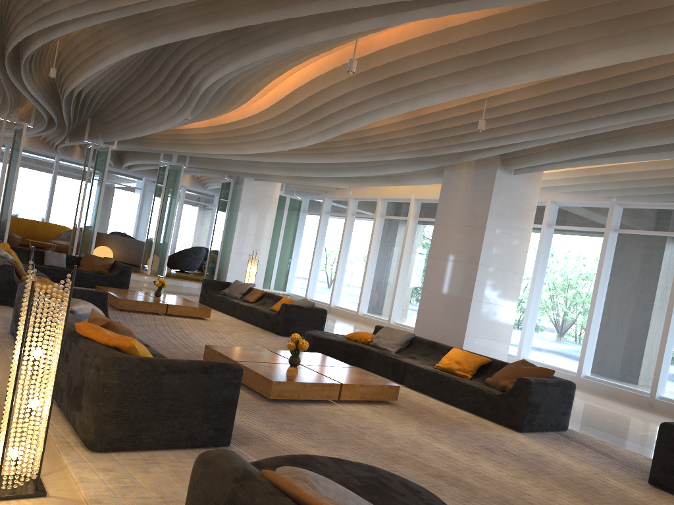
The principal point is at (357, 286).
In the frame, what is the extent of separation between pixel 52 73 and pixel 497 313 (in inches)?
326

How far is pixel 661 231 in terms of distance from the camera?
10.2m

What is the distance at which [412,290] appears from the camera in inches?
590

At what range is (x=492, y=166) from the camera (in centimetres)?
995

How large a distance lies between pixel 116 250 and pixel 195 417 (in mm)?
16224

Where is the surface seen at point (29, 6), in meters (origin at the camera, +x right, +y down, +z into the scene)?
(-3.87, -3.31, 6.90)

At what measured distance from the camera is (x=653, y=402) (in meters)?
9.72

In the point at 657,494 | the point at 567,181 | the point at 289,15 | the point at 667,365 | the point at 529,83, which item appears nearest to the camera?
the point at 657,494

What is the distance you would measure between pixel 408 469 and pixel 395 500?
155 centimetres

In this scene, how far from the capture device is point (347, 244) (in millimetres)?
17407

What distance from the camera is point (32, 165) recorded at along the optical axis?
2079 centimetres

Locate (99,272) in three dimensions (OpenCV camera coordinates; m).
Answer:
(-5.46, -0.29, 12.38)

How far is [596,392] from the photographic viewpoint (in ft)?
34.5

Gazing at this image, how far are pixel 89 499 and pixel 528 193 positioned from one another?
9148 millimetres

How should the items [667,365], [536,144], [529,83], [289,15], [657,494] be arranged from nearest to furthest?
[657,494] → [289,15] → [529,83] → [536,144] → [667,365]

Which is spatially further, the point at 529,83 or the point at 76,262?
the point at 76,262

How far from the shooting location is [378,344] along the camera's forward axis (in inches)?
335

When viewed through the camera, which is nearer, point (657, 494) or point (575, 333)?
point (657, 494)

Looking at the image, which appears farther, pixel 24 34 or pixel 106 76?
pixel 106 76

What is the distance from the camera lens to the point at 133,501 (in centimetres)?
296

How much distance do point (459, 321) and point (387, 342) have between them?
6.89 feet

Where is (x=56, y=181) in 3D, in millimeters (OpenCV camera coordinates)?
(-10968, -3839, 21320)

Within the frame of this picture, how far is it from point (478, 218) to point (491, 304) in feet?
4.96
